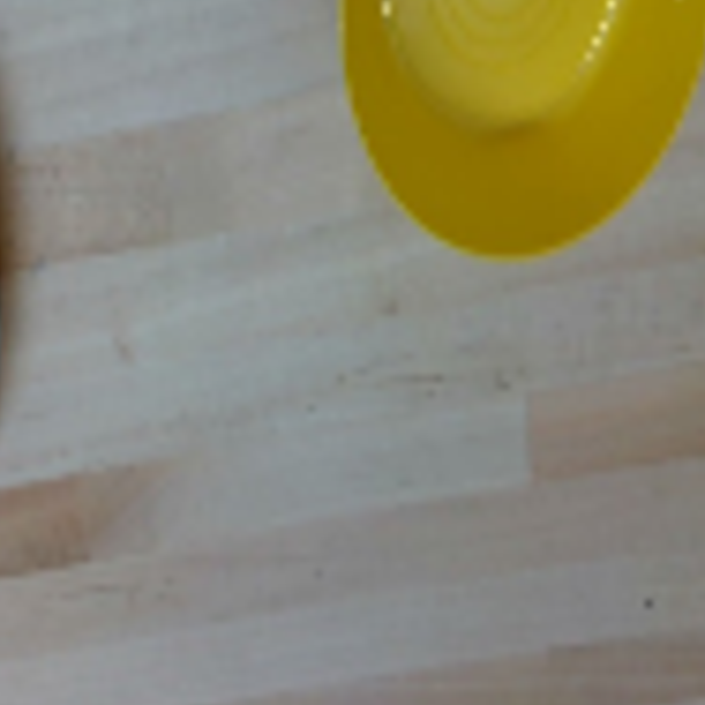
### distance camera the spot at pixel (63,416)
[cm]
38.6 cm

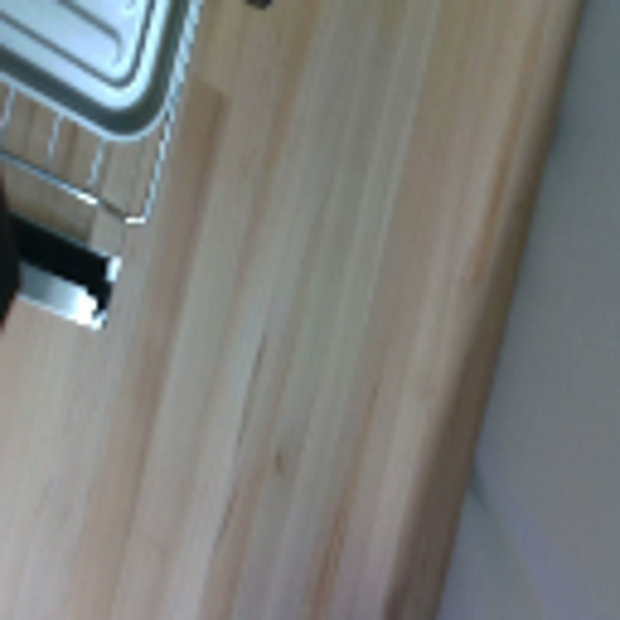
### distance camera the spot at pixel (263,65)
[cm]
44.8 cm

